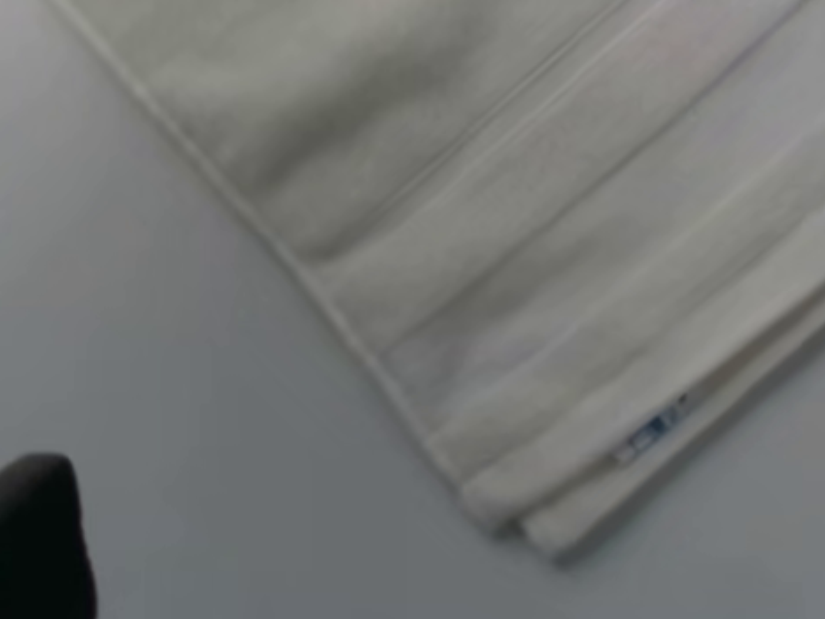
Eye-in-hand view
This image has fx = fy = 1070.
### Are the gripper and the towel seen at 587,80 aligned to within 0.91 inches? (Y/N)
N

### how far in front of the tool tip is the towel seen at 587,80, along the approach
about 8.8 inches

